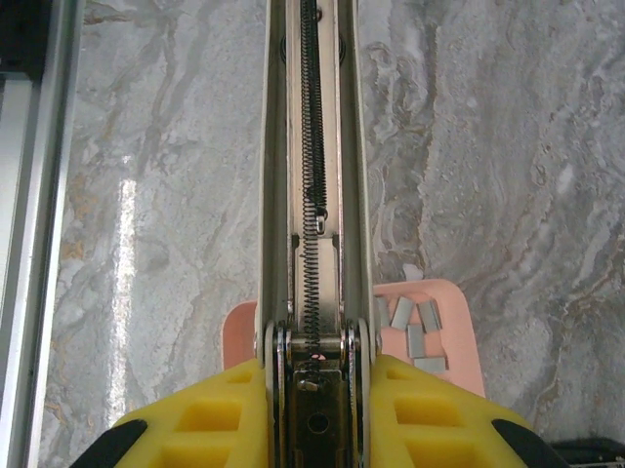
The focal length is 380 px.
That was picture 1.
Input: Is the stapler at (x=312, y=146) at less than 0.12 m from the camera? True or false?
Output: True
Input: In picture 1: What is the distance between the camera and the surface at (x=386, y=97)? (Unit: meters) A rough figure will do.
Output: The depth is 0.36 m.
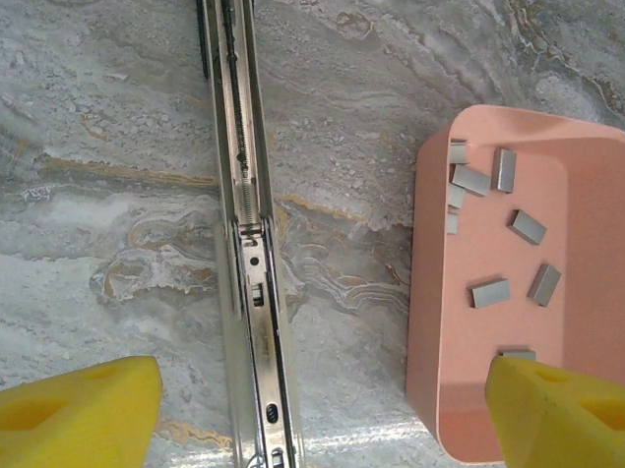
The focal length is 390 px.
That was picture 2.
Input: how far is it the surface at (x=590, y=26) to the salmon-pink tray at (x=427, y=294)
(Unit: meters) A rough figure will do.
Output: 0.24 m
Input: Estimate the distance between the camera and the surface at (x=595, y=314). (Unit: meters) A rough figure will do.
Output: About 0.24 m from the camera.
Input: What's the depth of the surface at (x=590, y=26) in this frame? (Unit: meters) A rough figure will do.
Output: Around 0.27 m.
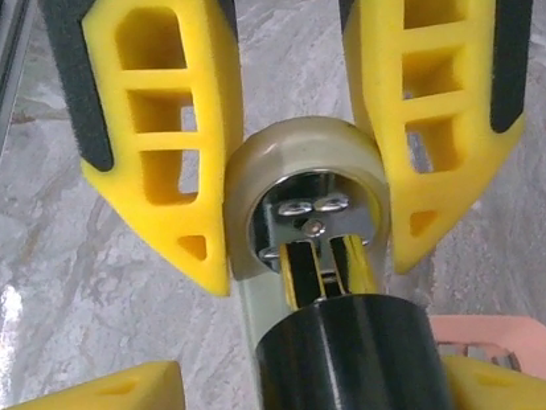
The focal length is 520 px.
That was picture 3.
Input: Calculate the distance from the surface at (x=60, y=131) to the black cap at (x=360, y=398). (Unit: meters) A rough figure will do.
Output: I get 0.38 m.
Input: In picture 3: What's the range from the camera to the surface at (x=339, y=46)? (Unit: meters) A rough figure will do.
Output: 0.48 m or so.
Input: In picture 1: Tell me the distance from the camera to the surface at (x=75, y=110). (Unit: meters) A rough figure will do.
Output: About 0.33 m from the camera.
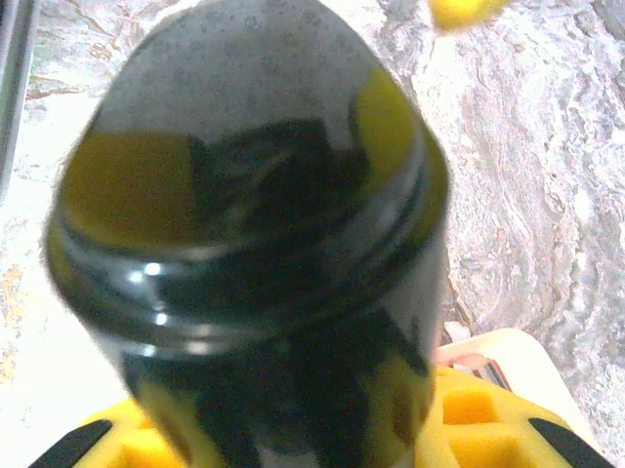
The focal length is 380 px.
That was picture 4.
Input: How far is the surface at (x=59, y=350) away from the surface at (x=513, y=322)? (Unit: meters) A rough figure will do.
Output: Best guess: 0.30 m.
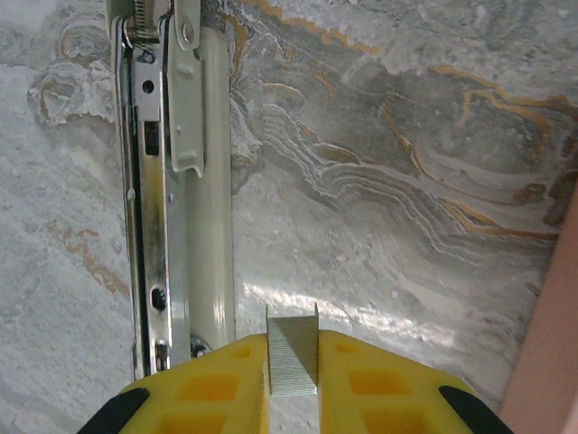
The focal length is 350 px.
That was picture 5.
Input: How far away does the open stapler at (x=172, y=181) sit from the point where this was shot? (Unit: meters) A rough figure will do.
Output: 0.11 m, roughly.
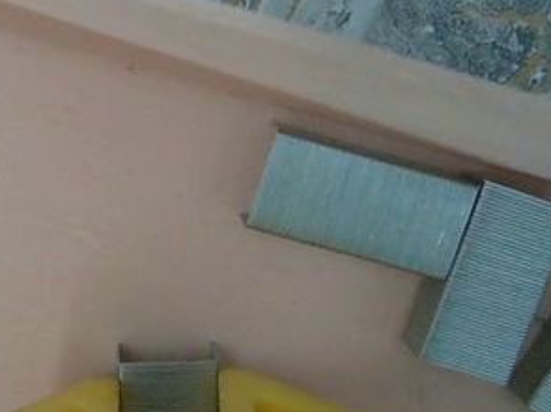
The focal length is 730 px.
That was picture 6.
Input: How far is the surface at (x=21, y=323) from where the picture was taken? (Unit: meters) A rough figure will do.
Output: Depth: 0.09 m.
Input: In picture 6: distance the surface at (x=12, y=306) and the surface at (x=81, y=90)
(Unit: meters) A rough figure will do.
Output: roughly 0.03 m
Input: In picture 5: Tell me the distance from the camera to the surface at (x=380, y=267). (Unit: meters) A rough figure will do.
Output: I'd say 0.13 m.
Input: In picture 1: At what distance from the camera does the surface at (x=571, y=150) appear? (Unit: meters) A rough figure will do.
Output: Approximately 0.36 m.
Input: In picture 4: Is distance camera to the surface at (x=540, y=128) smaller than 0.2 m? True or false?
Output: False
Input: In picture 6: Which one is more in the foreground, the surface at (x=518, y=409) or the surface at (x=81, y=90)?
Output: I'd say the surface at (x=81, y=90).
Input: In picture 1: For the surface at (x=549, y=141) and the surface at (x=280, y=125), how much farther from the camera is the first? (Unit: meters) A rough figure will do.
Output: The surface at (x=549, y=141) is farther by 0.27 m.
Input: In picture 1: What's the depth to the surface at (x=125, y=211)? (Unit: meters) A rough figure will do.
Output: Approximately 0.32 m.
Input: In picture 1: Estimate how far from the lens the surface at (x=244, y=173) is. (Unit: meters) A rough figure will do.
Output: It's about 0.33 m away.
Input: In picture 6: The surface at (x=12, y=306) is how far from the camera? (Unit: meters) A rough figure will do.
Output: I'd say 0.09 m.
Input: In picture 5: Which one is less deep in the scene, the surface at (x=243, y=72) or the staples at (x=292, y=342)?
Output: Pretty sure it's the staples at (x=292, y=342).
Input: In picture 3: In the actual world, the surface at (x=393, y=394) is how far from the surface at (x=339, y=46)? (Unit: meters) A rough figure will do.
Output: About 0.45 m apart.
